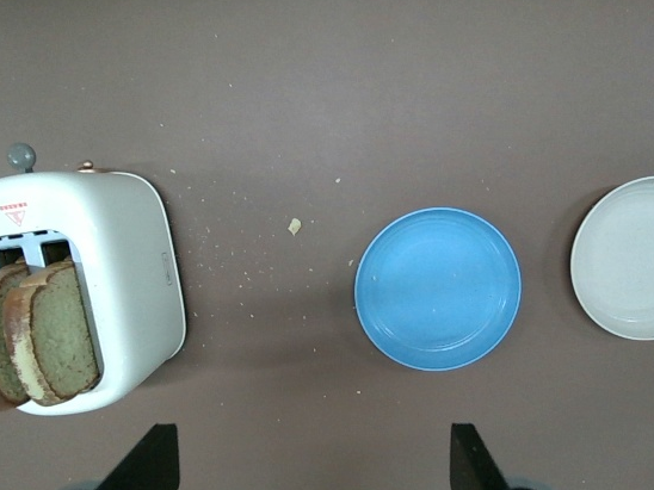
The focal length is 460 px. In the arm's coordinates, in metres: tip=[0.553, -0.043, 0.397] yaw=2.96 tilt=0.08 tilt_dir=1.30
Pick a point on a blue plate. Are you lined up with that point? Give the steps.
Blue plate: at (438, 284)
Where the gripper would land: (339, 253)
Error right in the picture ~ 0.120 m
Error up in the picture ~ -0.041 m
Picture right, in the arm's axes = (cos(yaw), sin(yaw)) = (cos(2.96), sin(2.96)) = (-0.984, 0.181)
Picture up, in the arm's axes = (-sin(yaw), cos(yaw)) = (-0.181, -0.984)
Move = error right * picture right + error up * picture up = 0.120 * (-0.984, 0.181) + (-0.041) * (-0.181, -0.984) = (-0.111, 0.062) m
New position = tip + move = (0.553, -0.043) + (-0.111, 0.062) = (0.442, 0.019) m
Length of the move = sqrt((-0.111)**2 + 0.062**2) = 0.127 m
Lined up (within 0.02 m)? 0.127 >= 0.02, so no
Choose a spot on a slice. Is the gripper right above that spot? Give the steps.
Slice: at (50, 346)
Where the gripper would land: (339, 253)
Error right in the picture ~ -0.224 m
Error up in the picture ~ -0.036 m
Picture right, in the arm's axes = (cos(yaw), sin(yaw)) = (cos(2.96), sin(2.96)) = (-0.984, 0.181)
Picture up, in the arm's axes = (-sin(yaw), cos(yaw)) = (-0.181, -0.984)
Move = error right * picture right + error up * picture up = -0.224 * (-0.984, 0.181) + (-0.036) * (-0.181, -0.984) = (0.227, -0.005) m
New position = tip + move = (0.553, -0.043) + (0.227, -0.005) = (0.780, -0.048) m
Length of the move = sqrt(0.227**2 + (-0.005)**2) = 0.227 m
Lined up (within 0.02 m)? 0.227 >= 0.02, so no
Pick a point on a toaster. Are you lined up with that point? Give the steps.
Toaster: at (98, 217)
Where the gripper would land: (339, 253)
Error right in the picture ~ -0.207 m
Error up in the picture ~ 0.061 m
Picture right, in the arm's axes = (cos(yaw), sin(yaw)) = (cos(2.96), sin(2.96)) = (-0.984, 0.181)
Picture up, in the arm's axes = (-sin(yaw), cos(yaw)) = (-0.181, -0.984)
Move = error right * picture right + error up * picture up = -0.207 * (-0.984, 0.181) + 0.061 * (-0.181, -0.984) = (0.193, -0.097) m
New position = tip + move = (0.553, -0.043) + (0.193, -0.097) = (0.746, -0.140) m
Length of the move = sqrt(0.193**2 + (-0.097)**2) = 0.216 m
Lined up (within 0.02 m)? 0.216 >= 0.02, so no
